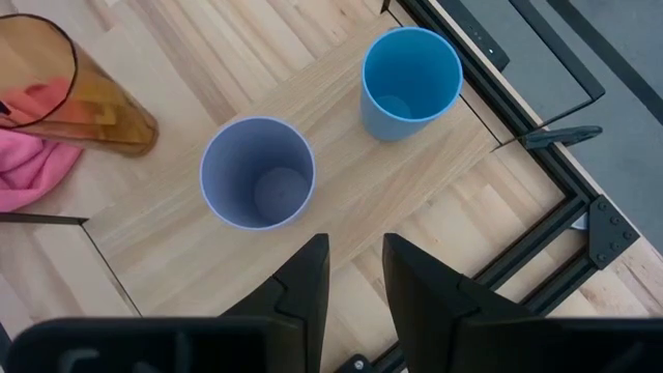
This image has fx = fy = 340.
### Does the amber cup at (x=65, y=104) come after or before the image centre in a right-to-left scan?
after

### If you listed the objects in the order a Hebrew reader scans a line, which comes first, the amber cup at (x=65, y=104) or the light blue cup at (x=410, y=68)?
the light blue cup

